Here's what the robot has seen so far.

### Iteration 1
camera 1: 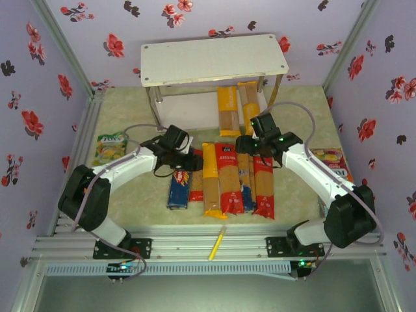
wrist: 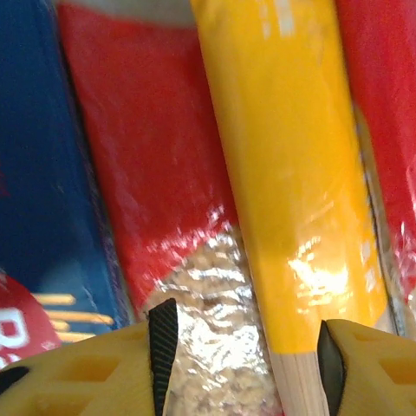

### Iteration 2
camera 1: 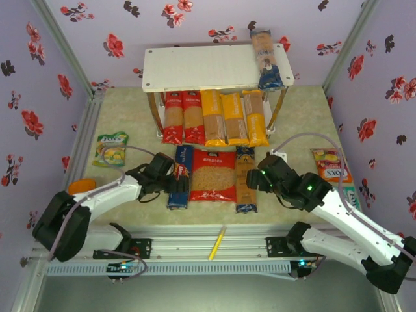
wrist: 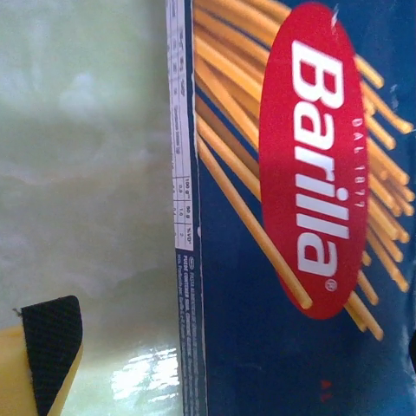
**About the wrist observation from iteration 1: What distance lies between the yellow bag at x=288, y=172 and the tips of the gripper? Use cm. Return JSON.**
{"answer_cm": 5.1}

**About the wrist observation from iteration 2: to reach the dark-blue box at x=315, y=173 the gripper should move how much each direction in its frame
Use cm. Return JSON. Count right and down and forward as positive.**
{"right_cm": 1.7, "down_cm": -3.6, "forward_cm": 1.5}

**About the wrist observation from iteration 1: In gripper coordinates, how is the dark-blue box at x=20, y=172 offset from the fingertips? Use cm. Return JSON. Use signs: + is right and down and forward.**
{"right_cm": -7.4, "down_cm": -2.9, "forward_cm": 3.0}

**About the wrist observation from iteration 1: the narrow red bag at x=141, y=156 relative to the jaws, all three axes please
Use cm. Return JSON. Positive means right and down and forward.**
{"right_cm": -4.0, "down_cm": -2.8, "forward_cm": 4.8}

